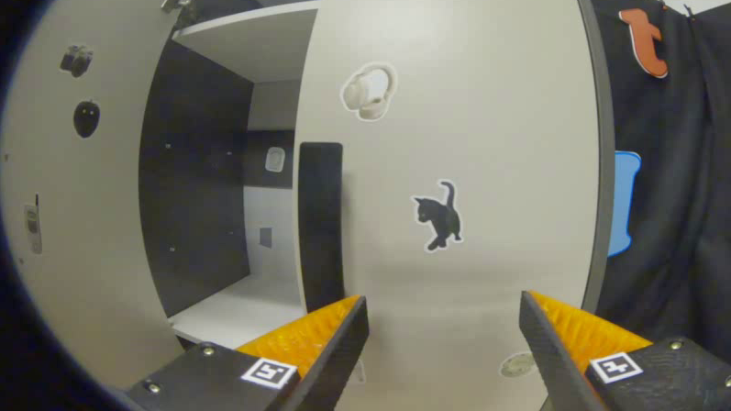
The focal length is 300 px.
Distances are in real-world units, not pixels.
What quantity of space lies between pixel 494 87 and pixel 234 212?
1.704ft

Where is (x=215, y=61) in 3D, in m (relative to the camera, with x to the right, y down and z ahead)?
(-0.278, -0.259, 0.403)

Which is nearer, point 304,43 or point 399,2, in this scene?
point 399,2

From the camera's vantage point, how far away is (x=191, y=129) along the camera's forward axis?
0.397 meters

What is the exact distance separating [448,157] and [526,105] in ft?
0.266

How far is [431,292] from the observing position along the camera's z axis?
0.223m

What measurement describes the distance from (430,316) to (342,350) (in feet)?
0.428

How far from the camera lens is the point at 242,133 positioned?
54.3cm

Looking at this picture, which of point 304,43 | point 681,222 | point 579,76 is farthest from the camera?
point 681,222

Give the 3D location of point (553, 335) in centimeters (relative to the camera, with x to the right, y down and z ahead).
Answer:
(7.0, 6.3, 9.0)

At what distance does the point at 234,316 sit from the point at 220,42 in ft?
1.464

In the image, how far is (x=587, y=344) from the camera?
0.254 ft

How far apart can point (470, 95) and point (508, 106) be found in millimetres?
32

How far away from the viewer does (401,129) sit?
8.35 inches

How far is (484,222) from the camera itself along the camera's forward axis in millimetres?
209

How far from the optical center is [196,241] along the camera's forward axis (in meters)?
0.434

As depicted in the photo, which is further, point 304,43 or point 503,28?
point 304,43

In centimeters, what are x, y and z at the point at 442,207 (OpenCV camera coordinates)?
(5.7, 0.2, 21.4)

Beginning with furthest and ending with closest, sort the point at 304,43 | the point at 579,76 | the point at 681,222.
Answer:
the point at 681,222 → the point at 304,43 → the point at 579,76

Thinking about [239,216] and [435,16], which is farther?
[239,216]

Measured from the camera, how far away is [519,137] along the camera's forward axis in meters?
0.196

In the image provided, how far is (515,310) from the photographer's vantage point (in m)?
0.213

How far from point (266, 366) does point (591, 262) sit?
25.5cm
